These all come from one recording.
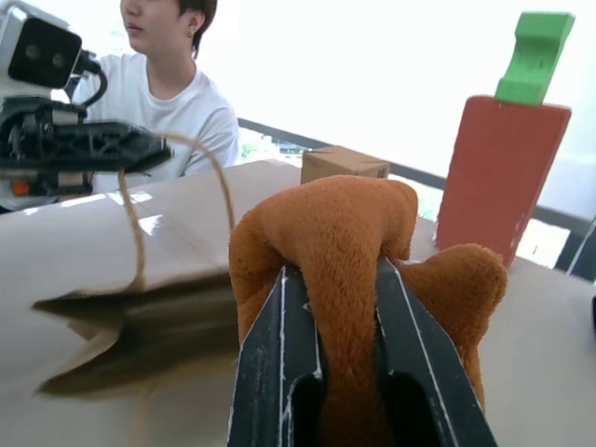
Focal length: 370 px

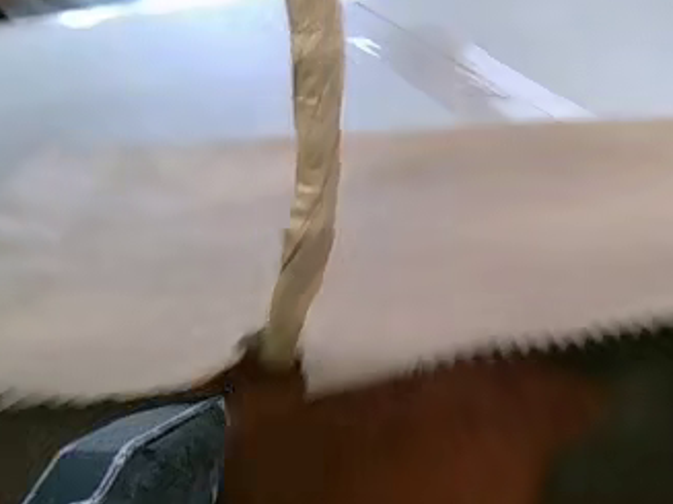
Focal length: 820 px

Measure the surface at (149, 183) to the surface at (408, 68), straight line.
approximately 7.1 in
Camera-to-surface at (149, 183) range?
approximately 12.7 in
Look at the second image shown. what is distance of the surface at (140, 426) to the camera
approximately 3.3 in
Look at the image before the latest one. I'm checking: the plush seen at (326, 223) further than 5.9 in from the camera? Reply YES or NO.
NO
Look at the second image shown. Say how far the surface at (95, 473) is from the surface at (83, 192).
approximately 10.2 in
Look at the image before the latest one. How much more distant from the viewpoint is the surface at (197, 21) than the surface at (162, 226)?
approximately 10.9 in
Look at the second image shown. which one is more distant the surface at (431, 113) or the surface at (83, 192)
the surface at (431, 113)
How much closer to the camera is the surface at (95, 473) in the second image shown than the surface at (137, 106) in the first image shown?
33.7 in
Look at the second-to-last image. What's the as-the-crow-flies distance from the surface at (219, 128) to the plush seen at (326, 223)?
approximately 36.6 in
